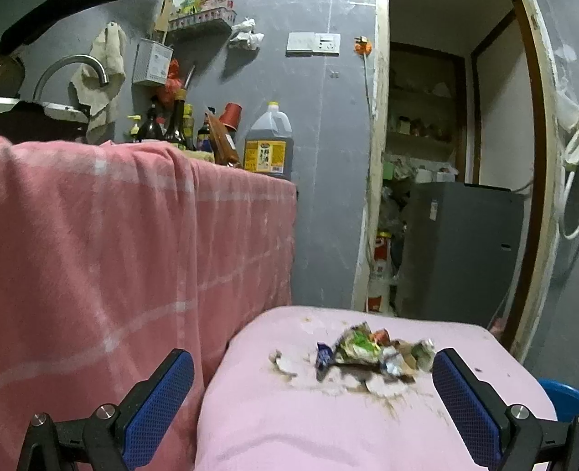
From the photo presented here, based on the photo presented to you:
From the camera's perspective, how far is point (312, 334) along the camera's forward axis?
41.3cm

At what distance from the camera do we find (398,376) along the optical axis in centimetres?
29.3

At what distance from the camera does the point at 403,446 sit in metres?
0.187

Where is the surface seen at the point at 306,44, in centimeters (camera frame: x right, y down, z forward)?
(4.2, -64.1, 77.7)

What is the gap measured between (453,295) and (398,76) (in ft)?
5.730

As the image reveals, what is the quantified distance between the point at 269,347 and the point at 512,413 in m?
0.347

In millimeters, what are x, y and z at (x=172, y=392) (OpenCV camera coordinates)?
(-44, 55, 83)

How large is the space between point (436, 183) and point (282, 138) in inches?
32.35

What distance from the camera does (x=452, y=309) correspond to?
1154 millimetres

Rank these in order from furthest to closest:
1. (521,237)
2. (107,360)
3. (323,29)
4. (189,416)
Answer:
1. (521,237)
2. (323,29)
3. (189,416)
4. (107,360)

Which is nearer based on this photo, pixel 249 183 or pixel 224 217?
pixel 224 217

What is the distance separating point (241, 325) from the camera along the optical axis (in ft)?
1.487

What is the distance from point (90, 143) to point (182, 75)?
46.5 centimetres

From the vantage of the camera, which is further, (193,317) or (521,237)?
(521,237)

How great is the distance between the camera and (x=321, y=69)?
0.786 metres

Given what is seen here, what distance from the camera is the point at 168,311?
223 millimetres

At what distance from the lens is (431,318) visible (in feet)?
3.875

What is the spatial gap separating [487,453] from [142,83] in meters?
1.044

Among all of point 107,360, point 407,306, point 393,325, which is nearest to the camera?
point 107,360

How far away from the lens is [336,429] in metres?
0.218

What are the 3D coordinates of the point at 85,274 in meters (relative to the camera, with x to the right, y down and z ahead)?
(-0.118, 0.018, 0.129)

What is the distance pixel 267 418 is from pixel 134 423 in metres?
0.216

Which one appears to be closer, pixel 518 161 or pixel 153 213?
pixel 153 213
